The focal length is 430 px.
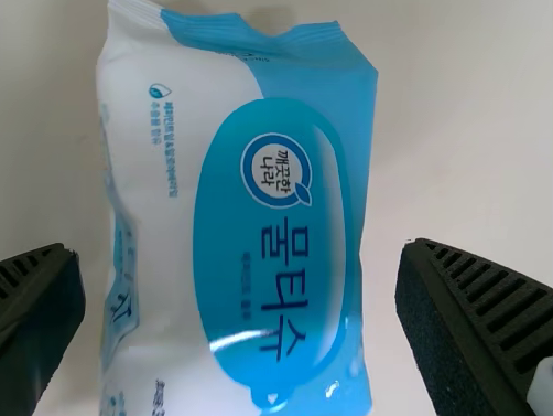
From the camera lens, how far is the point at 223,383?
0.338 ft

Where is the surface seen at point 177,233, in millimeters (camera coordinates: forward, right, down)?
(99, -23, 6)

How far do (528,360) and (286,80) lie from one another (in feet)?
0.258

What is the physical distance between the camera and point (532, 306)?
8.4cm

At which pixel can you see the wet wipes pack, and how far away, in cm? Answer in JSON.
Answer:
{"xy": [275, 233], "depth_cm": 10.3}

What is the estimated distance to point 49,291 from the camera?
9.3cm

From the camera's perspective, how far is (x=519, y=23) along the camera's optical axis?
220mm

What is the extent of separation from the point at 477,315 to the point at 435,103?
0.136m

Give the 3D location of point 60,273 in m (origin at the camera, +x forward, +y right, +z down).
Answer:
(0.098, -0.050, 0.015)

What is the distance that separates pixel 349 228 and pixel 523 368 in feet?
0.161

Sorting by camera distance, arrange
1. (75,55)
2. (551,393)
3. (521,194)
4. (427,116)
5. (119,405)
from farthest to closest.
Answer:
(521,194), (427,116), (75,55), (119,405), (551,393)

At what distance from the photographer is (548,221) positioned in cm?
24.0

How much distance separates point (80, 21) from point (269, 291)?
103 mm

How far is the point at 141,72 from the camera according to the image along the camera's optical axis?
10.0 cm

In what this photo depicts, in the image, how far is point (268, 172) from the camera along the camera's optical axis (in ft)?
0.339

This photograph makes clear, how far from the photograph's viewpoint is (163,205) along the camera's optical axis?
99 mm

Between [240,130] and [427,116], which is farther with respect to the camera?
[427,116]

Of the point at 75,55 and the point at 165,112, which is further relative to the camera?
the point at 75,55
